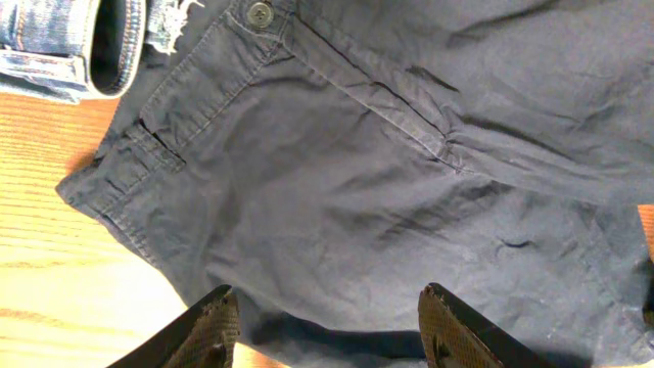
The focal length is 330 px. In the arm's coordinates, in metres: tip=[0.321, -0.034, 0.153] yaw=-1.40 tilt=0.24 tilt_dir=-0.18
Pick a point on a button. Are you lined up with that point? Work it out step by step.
Button: at (255, 18)
Where the gripper would land: (310, 177)
Gap right in the image: about -0.038 m
Gap up in the image: about 0.112 m
Image right, in the arm's axes = (cos(yaw), sin(yaw)) = (cos(-1.40), sin(-1.40)) = (0.170, -0.985)
Image up, in the arm's axes = (-sin(yaw), cos(yaw)) = (0.985, 0.170)
Move = gap right * image right + gap up * image up = -0.038 * (0.170, -0.985) + 0.112 * (0.985, 0.170) = (0.104, 0.056) m
Goal = tip + move = (0.321, -0.034) + (0.104, 0.056) = (0.425, 0.022) m
Length of the move = sqrt(0.104^2 + 0.056^2) = 0.118 m
Lined up (within 0.02 m)? 0.118 >= 0.02, so no
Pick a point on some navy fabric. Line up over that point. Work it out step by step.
Navy fabric: at (371, 149)
Where the gripper would land: (310, 177)
Gap right in the image: about 0.046 m
Gap up in the image: about 0.023 m
Image right, in the arm's axes = (cos(yaw), sin(yaw)) = (cos(-1.40), sin(-1.40)) = (0.170, -0.985)
Image up, in the arm's axes = (-sin(yaw), cos(yaw)) = (0.985, 0.170)
Move = gap right * image right + gap up * image up = 0.046 * (0.170, -0.985) + 0.023 * (0.985, 0.170) = (0.030, -0.041) m
Goal = tip + move = (0.321, -0.034) + (0.030, -0.041) = (0.351, -0.075) m
Length of the move = sqrt(0.030^2 + (-0.041)^2) = 0.051 m
Lined up before the move (within 0.02 m)? 0.051 >= 0.02, so no
